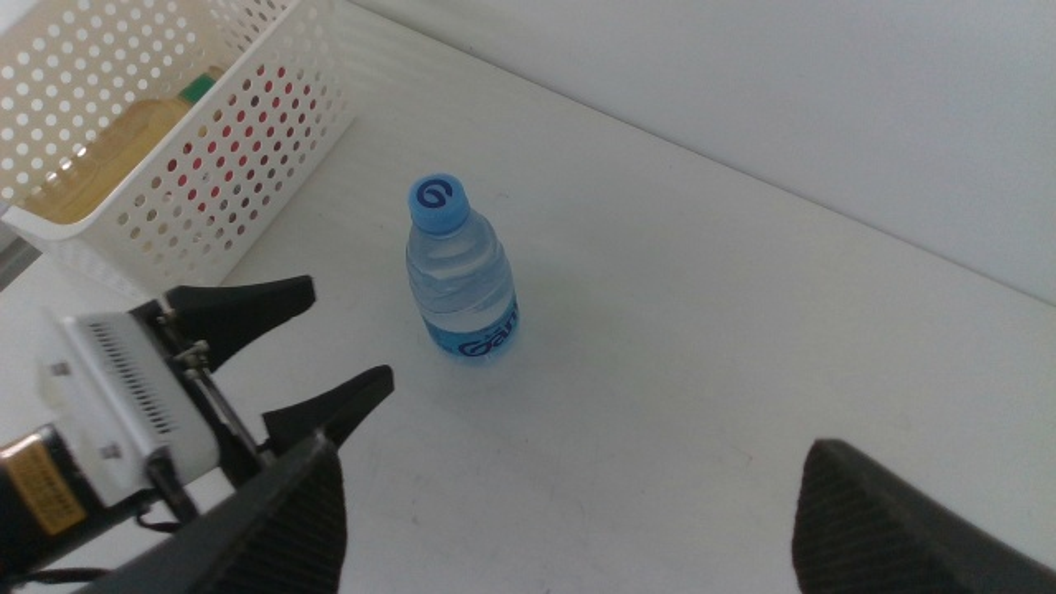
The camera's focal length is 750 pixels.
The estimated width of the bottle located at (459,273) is 6.0cm.
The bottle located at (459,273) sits 44.4cm from the camera.
